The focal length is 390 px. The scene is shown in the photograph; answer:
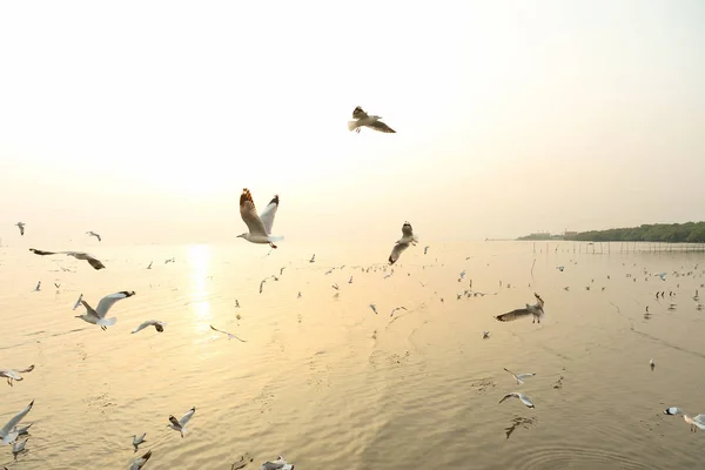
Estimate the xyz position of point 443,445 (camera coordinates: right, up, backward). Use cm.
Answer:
(286, -662, -1224)

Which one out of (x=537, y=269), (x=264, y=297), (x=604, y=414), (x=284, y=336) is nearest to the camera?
(x=604, y=414)

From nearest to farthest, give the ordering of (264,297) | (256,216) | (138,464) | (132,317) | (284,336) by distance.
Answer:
(256,216), (138,464), (284,336), (132,317), (264,297)

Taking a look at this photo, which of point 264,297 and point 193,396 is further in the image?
point 264,297

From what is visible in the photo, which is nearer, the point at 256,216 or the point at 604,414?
the point at 256,216

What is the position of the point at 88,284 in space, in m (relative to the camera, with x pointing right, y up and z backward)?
(-36.65, -6.94, -54.19)

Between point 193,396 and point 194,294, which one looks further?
point 194,294

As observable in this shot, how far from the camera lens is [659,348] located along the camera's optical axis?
21.8 m

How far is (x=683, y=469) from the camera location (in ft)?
35.8

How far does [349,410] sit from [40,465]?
955cm

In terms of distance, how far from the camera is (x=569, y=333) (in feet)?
83.6

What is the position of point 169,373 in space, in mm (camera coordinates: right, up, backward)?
(-8922, -6742, -19047)

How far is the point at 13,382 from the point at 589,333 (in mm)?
31884

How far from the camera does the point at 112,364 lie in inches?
804

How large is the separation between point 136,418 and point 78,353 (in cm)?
1148

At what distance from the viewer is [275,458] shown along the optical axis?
458 inches

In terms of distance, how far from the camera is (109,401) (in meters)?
15.8

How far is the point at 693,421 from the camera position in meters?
10.6

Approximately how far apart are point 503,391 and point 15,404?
64.5 ft

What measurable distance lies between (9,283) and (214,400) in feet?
189

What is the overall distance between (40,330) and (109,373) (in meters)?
12.9

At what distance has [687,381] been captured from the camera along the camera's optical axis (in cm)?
1719

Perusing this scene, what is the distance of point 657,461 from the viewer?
11.3 meters
